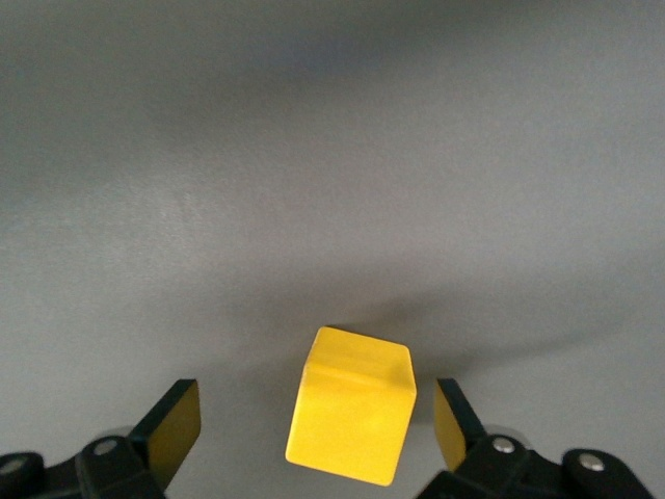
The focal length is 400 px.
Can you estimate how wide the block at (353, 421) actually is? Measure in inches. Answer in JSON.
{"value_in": 1.9}
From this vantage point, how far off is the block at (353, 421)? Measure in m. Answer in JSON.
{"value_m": 0.167}
